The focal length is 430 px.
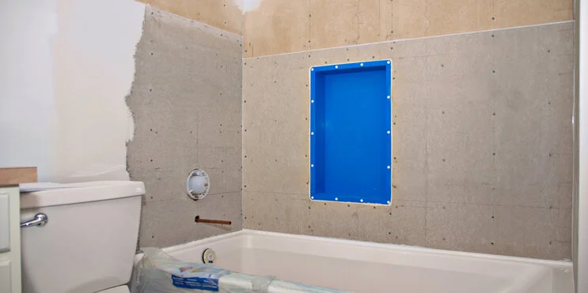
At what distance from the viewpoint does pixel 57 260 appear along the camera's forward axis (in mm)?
1290

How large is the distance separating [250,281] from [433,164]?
0.99 meters

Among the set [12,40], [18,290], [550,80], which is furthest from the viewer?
[550,80]

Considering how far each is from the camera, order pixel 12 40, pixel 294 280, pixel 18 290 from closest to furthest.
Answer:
pixel 18 290, pixel 12 40, pixel 294 280

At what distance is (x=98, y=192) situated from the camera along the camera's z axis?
4.59 feet

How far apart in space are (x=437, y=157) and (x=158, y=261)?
1244 mm

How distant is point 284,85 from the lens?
2.25m

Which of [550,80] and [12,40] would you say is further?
[550,80]

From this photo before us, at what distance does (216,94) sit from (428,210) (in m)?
1.16

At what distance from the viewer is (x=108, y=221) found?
1440 mm

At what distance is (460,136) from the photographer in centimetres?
185

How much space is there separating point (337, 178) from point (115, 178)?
1057 mm

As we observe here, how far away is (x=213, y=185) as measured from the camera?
214cm

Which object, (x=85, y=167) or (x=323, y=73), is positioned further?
(x=323, y=73)

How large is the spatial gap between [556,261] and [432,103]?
31.4 inches

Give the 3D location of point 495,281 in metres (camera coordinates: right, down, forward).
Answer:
(0.80, 0.54, 1.70)

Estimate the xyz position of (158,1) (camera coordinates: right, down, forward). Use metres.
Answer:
(-0.60, -0.64, 1.89)

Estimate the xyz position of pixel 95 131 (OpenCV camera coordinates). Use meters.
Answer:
(-0.76, -0.06, 1.63)

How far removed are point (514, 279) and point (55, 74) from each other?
73.5 inches

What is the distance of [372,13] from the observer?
2037 millimetres

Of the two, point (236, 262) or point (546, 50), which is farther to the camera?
point (236, 262)

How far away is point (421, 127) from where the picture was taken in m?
1.93

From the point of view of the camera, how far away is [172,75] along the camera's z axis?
1.93 meters
